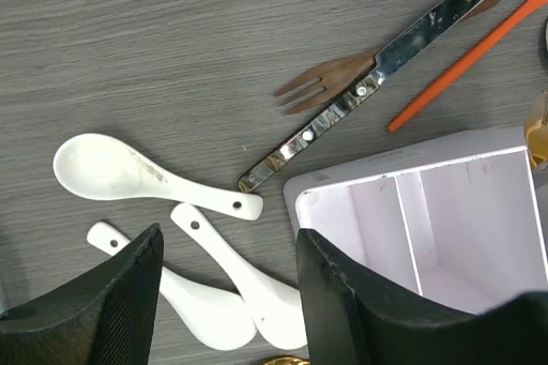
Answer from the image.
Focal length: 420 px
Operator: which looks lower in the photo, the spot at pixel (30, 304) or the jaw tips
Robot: the spot at pixel (30, 304)
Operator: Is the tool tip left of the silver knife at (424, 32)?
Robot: yes
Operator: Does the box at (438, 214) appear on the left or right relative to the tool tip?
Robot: right
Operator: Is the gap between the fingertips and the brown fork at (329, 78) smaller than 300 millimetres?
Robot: yes
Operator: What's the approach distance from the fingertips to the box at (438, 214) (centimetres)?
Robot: 8.1 centimetres
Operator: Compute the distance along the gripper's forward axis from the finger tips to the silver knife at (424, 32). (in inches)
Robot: 6.6 inches
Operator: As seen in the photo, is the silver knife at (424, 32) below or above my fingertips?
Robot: above
